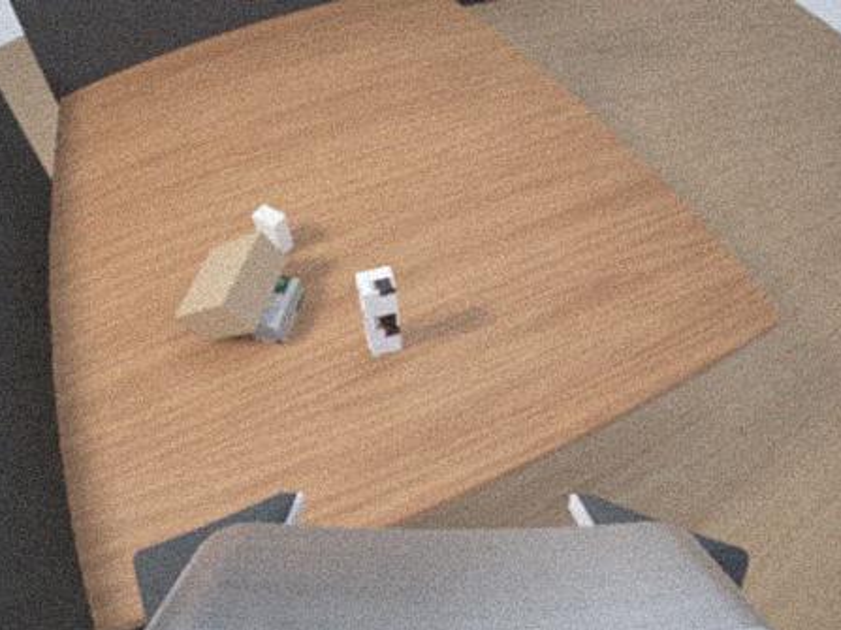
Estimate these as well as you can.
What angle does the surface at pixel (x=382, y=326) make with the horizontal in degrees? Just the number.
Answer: 90
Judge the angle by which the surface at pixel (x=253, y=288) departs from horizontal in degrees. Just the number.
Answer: 59
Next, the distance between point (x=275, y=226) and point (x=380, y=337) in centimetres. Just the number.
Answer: 19
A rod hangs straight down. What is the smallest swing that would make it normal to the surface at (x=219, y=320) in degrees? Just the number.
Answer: 90
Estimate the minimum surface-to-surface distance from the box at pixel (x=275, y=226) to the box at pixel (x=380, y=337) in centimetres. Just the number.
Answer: 16
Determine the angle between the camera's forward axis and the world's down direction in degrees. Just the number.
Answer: 34
